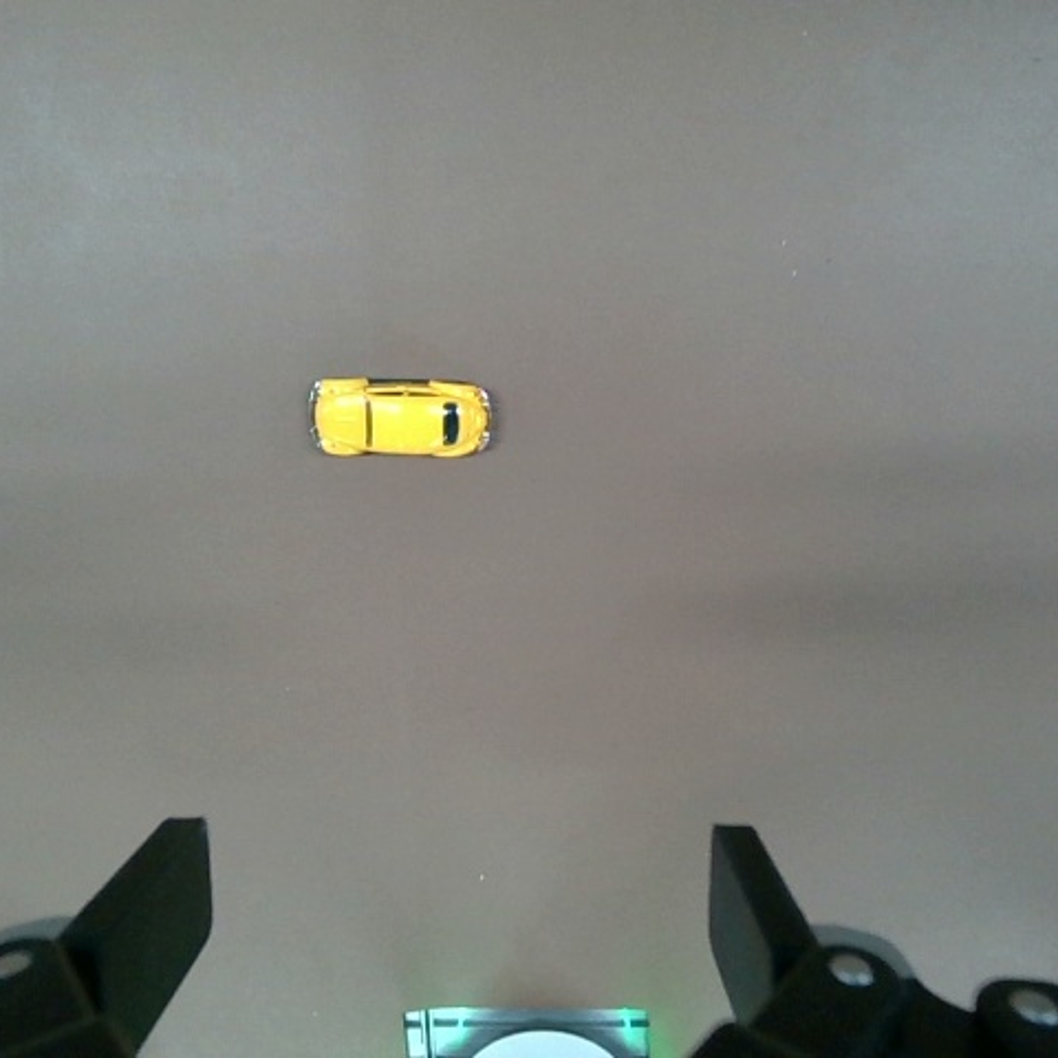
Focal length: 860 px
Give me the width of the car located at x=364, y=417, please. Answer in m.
About 0.045m.

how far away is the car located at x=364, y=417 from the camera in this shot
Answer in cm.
About 51.7cm.

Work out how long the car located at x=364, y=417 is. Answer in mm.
About 110mm.

